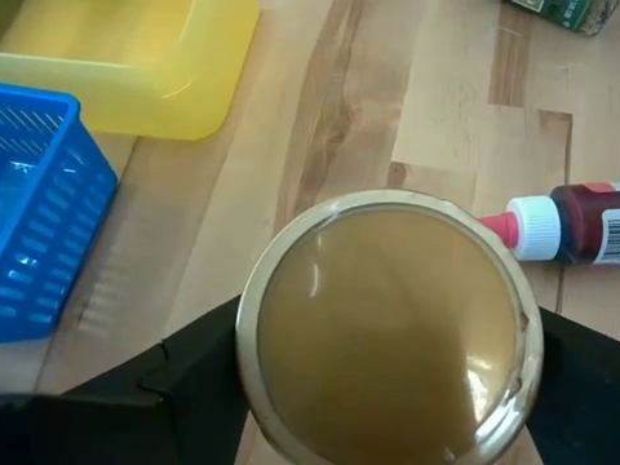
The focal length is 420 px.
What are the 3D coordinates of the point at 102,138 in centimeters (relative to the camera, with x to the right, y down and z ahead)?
(-11.6, -5.3, 24.4)

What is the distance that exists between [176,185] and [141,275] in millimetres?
50

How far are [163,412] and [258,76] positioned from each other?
219 mm

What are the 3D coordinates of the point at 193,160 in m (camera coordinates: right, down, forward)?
(-0.063, -0.039, 0.232)

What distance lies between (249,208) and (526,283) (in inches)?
6.20

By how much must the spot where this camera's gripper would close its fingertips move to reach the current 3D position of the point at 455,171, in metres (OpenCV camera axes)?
(0.054, -0.051, 0.096)

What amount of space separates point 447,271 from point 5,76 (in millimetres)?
213

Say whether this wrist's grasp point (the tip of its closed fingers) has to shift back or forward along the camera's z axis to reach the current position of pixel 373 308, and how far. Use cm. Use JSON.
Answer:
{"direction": "back", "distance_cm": 2.9}

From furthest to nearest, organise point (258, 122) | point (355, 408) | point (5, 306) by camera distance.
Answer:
point (258, 122) > point (5, 306) > point (355, 408)

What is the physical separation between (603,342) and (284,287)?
60 millimetres

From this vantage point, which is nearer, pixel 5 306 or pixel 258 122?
pixel 5 306

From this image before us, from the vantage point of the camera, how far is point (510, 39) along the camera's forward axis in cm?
22.7

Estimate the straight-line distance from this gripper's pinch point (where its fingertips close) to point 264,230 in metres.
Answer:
0.112

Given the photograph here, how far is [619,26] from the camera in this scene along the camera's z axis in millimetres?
218

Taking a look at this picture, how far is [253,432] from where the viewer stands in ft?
0.585

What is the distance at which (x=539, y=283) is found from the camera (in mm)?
178

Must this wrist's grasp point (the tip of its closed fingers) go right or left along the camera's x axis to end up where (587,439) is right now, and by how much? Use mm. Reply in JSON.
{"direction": "right", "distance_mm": 29}

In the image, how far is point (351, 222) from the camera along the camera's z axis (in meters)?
0.086

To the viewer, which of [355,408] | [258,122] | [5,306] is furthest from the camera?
[258,122]

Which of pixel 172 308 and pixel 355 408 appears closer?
pixel 355 408

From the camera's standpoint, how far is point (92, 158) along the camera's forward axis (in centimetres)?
20.4

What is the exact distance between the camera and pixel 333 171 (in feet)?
0.708

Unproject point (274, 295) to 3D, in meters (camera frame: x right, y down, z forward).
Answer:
(-0.007, 0.012, 0.082)

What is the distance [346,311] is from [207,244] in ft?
0.477

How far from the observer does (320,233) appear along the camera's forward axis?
0.282 feet

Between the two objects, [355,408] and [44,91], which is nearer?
[355,408]

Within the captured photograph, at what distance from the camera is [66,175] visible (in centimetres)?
18.9
